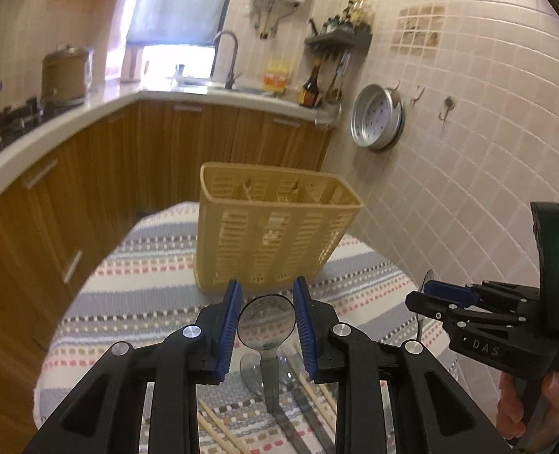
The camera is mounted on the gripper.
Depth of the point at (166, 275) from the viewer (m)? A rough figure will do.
0.29 m

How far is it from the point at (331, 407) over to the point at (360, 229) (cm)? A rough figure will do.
81 cm

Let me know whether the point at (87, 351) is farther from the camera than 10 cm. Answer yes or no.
Yes

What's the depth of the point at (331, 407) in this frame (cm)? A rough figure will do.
21 cm

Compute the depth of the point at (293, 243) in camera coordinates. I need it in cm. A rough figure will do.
28 cm

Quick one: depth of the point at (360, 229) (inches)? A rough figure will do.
37 in

